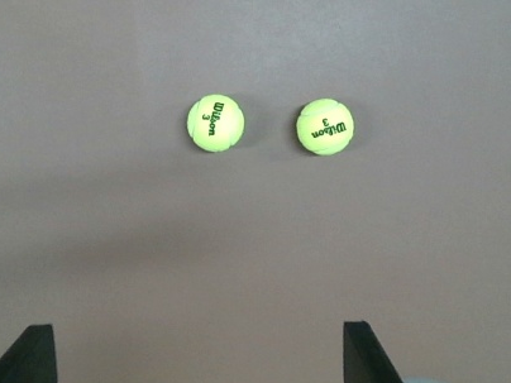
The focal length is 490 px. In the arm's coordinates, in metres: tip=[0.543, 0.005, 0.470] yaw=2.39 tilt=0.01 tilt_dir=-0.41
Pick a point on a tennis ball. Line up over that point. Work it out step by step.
Tennis ball: pixel (216, 120)
Where the gripper would land: (223, 156)
Offset right in the picture ≈ -0.005 m
Offset up in the picture ≈ 0.050 m
Picture right, in the arm's axes = (cos(yaw), sin(yaw)) = (cos(2.39), sin(2.39)) = (-0.731, 0.683)
Picture up, in the arm's axes = (-sin(yaw), cos(yaw)) = (-0.683, -0.731)
Move = offset right * picture right + offset up * picture up = -0.005 * (-0.731, 0.683) + 0.050 * (-0.683, -0.731) = (-0.030, -0.040) m
Goal = tip + move = (0.543, 0.005) + (-0.030, -0.040) = (0.513, -0.035) m
Length of the move = sqrt((-0.030)^2 + (-0.040)^2) = 0.050 m
Already lined up (within 0.02 m)? 0.050 >= 0.02, so no
